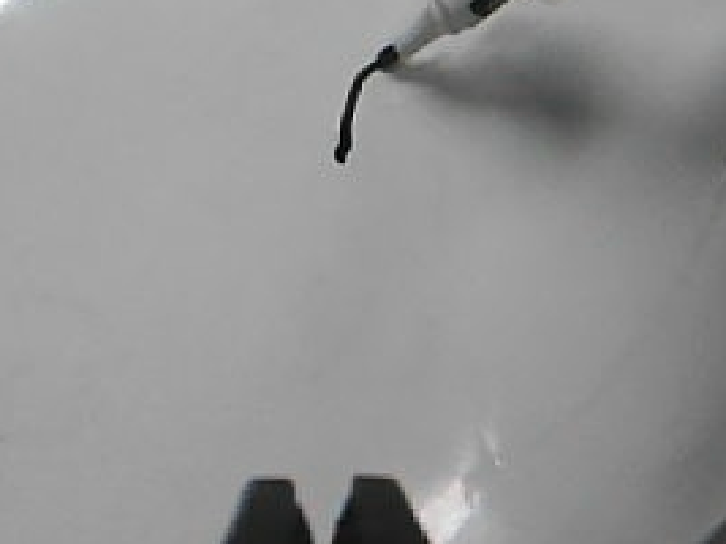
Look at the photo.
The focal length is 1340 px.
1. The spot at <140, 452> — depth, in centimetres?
It's 29cm away.
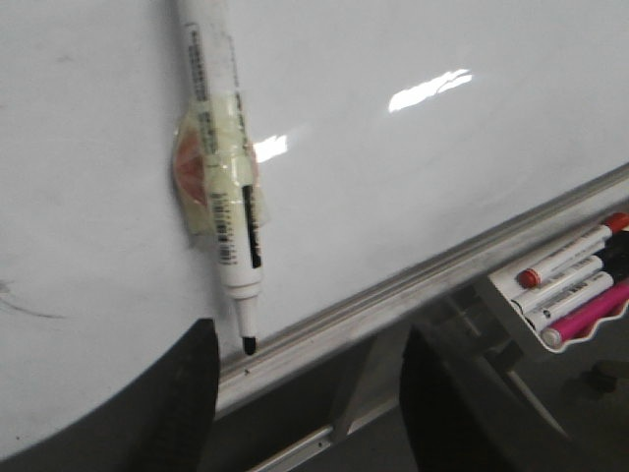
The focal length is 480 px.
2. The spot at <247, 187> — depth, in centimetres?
It's 16cm away.
